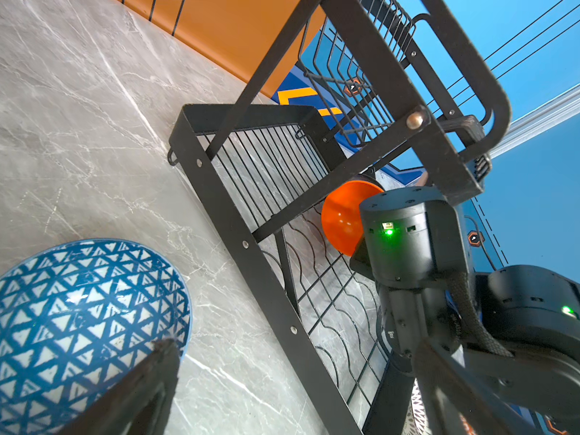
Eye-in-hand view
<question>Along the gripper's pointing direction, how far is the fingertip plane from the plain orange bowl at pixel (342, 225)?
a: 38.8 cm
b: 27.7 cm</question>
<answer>b</answer>
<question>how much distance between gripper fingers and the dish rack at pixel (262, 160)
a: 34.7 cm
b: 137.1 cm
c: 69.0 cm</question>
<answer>a</answer>
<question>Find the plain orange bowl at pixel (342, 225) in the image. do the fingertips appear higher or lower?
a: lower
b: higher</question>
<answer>a</answer>
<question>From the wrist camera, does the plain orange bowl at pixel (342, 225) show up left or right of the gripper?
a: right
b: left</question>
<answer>a</answer>
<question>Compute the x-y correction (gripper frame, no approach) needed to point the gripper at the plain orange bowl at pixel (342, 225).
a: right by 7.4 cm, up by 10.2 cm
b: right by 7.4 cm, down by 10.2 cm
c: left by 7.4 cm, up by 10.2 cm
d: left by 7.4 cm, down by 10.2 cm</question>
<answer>b</answer>
